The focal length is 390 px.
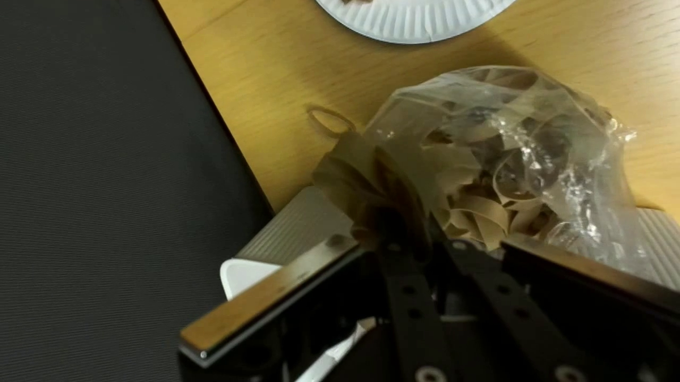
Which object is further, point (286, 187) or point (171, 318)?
point (286, 187)

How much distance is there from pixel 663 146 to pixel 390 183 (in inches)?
12.04

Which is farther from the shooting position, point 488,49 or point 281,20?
point 281,20

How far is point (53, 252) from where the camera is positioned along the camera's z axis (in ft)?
1.139

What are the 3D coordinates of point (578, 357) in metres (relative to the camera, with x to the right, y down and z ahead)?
(0.044, 0.031, 0.072)

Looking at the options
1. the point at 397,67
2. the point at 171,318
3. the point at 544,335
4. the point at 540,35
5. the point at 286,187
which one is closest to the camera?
the point at 544,335

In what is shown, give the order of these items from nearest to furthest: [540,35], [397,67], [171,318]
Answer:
[540,35] < [397,67] < [171,318]

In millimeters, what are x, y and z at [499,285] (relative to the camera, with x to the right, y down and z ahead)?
(40, 24, 98)

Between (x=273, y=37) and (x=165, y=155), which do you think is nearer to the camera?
(x=273, y=37)

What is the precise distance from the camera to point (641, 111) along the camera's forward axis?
318mm

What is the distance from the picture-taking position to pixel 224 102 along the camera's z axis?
0.466 meters

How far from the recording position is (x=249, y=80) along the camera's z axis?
43.8cm

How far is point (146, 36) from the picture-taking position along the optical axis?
1.449 feet

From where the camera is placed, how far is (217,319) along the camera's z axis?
0.303 feet

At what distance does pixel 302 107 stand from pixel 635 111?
305 millimetres

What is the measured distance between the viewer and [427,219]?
14.2cm

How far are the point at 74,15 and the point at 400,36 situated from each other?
32.6 cm

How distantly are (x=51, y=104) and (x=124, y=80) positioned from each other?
0.079 metres

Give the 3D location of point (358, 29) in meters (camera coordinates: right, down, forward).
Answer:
(0.018, -0.149, 0.357)

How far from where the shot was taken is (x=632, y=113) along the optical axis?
0.321 m

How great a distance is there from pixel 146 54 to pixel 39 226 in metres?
0.217

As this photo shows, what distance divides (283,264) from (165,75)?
27.9 cm

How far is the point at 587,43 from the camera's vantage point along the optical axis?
0.308 metres
